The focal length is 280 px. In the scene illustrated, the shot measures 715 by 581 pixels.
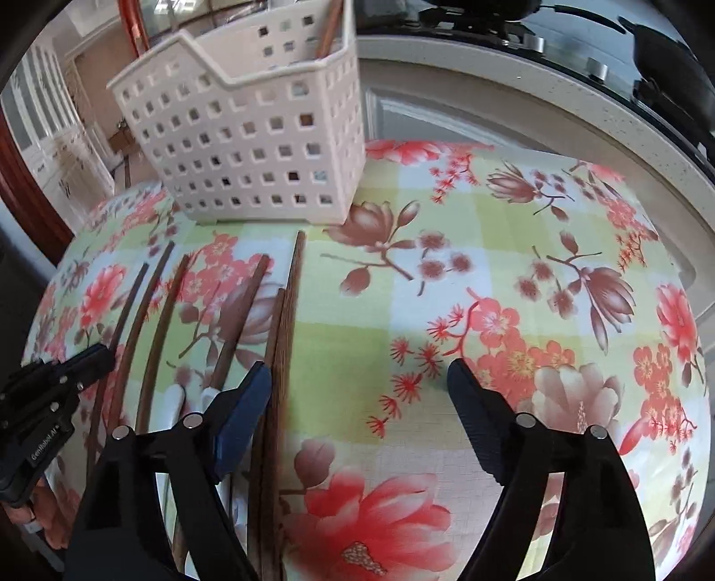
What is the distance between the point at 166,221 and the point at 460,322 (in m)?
0.267

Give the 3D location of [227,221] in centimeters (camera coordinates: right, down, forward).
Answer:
(-10.5, -5.9, 19.6)

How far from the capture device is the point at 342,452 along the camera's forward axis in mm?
107

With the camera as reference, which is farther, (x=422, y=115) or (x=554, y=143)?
(x=422, y=115)

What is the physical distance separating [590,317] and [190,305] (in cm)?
25.3

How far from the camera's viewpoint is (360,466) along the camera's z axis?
0.337ft

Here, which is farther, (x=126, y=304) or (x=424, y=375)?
(x=126, y=304)

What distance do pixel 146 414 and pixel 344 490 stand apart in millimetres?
123

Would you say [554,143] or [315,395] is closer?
[315,395]

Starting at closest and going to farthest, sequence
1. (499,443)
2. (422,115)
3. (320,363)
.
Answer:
1. (499,443)
2. (320,363)
3. (422,115)

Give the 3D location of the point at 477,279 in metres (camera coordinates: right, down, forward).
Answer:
(0.067, -0.009, 0.147)

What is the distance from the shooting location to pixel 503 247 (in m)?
0.157

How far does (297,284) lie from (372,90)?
1.436ft

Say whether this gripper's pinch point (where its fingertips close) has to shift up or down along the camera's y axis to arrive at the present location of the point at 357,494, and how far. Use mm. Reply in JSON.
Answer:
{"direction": "down", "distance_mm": 48}

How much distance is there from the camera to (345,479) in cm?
10.0

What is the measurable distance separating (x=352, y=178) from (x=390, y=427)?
0.150 metres

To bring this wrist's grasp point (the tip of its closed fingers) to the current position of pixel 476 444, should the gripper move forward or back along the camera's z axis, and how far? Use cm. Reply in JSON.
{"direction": "back", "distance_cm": 5.0}

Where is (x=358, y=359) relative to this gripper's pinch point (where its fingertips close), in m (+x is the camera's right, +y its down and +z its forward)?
(-0.002, -0.006, 0.000)

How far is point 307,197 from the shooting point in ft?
0.520

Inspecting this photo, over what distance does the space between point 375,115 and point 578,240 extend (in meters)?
0.433

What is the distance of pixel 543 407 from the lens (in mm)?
104

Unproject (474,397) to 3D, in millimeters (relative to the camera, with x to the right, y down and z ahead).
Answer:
(40, 35, 86)

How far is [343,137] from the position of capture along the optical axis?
0.138m

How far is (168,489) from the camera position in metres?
0.094

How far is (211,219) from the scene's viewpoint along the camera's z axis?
19.1 cm

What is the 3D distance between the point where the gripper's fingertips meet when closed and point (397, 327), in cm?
2.8

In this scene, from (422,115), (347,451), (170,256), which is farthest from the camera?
(422,115)
